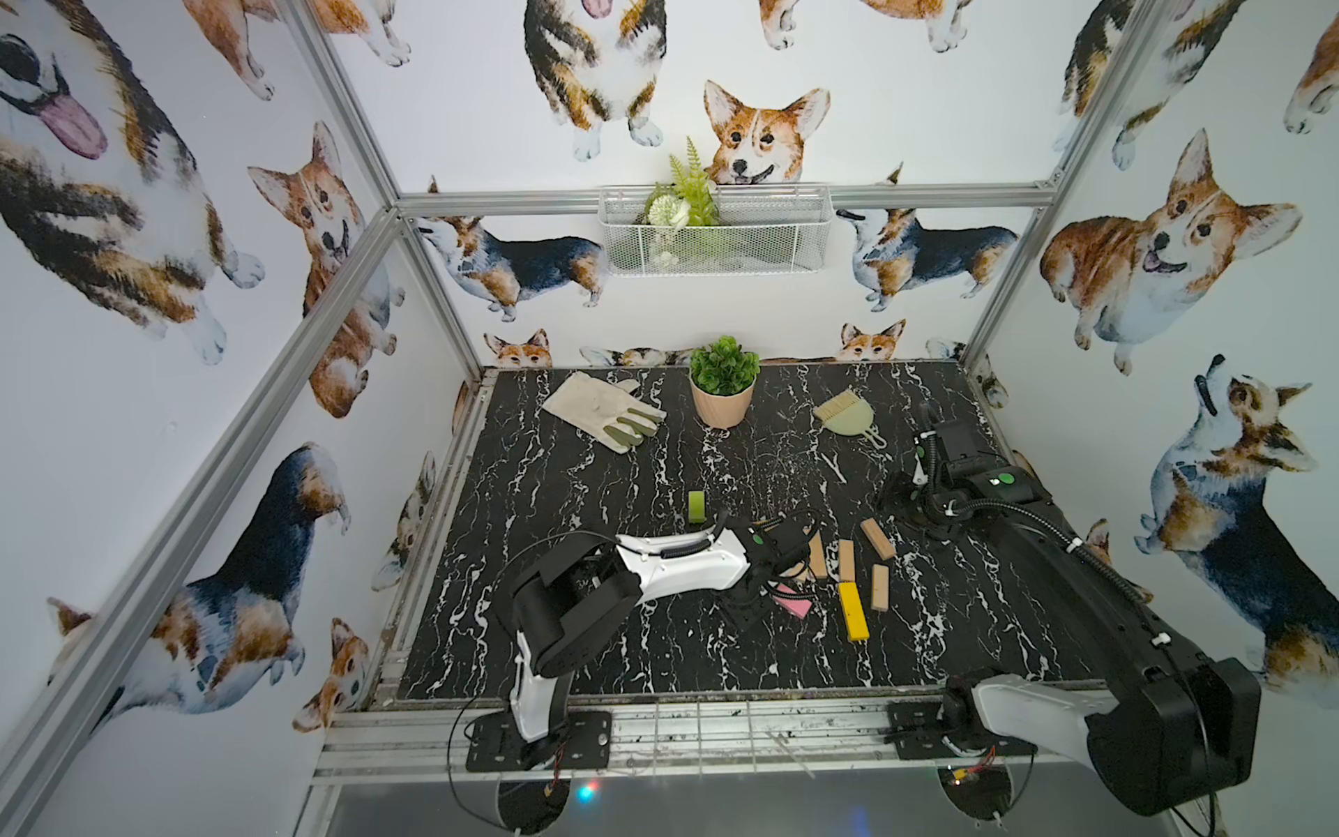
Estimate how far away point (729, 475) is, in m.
1.049
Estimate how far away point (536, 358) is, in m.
1.257
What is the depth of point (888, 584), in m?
0.892
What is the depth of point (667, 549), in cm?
54.8
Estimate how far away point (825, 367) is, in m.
1.252
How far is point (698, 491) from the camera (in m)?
1.022
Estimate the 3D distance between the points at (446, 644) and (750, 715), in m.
0.497
